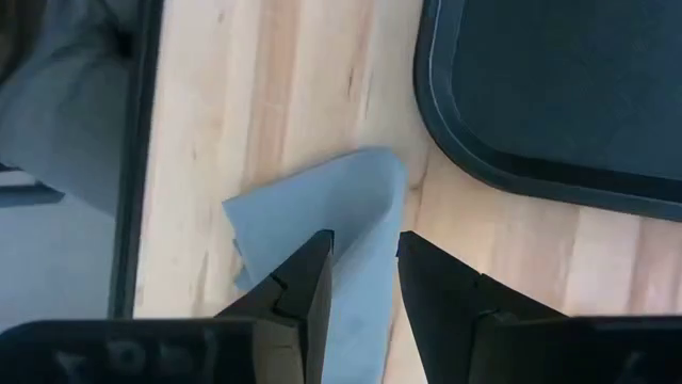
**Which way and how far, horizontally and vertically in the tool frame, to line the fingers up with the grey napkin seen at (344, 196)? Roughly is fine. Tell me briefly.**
Go 1cm left and 2cm down.

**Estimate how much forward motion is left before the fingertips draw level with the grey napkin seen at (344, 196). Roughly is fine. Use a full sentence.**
Measured along the approach axis, the fingertips are short of the grey napkin seen at (344, 196) by 11cm.

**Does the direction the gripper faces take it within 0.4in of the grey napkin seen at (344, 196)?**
no

